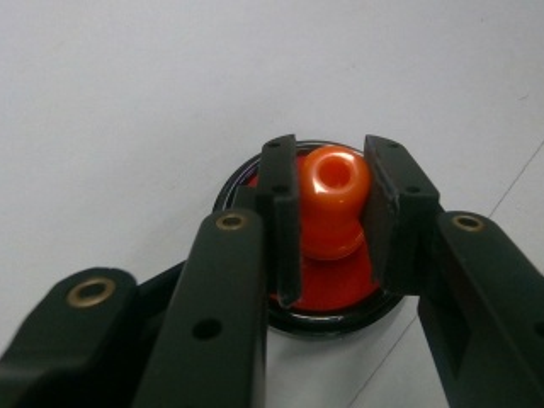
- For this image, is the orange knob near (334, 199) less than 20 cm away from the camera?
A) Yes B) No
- A)
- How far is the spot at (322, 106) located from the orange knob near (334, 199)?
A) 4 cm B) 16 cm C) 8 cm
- C)
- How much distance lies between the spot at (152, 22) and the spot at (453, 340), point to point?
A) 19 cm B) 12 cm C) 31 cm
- A)
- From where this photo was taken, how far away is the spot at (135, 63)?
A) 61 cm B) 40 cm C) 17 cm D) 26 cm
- C)
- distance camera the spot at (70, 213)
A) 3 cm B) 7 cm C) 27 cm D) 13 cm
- D)
